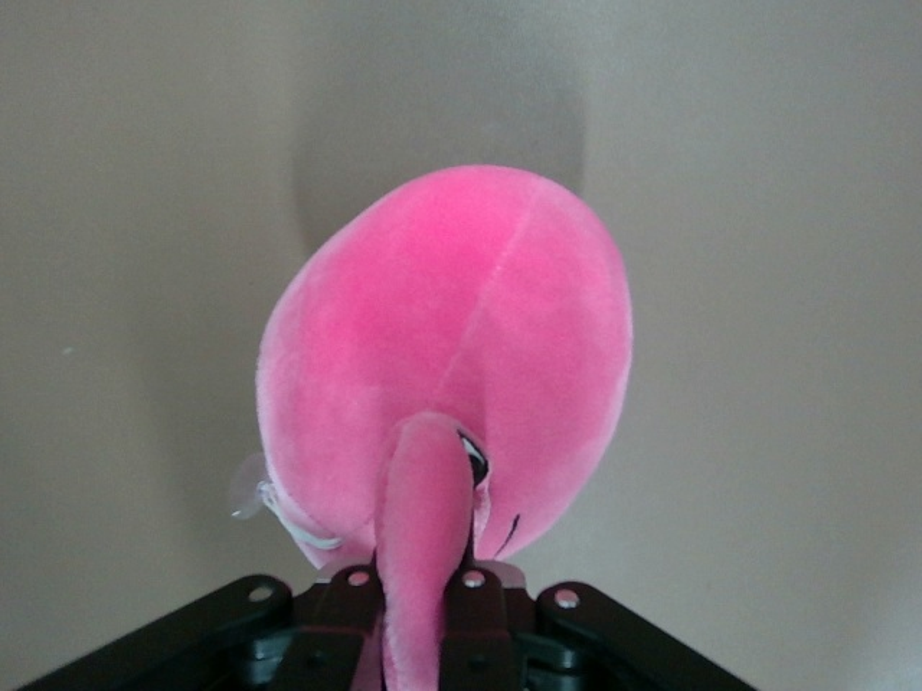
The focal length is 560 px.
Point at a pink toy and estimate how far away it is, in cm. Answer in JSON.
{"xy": [453, 334], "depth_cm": 17.2}
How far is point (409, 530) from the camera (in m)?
0.13
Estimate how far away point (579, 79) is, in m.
0.28
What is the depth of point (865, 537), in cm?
37.1
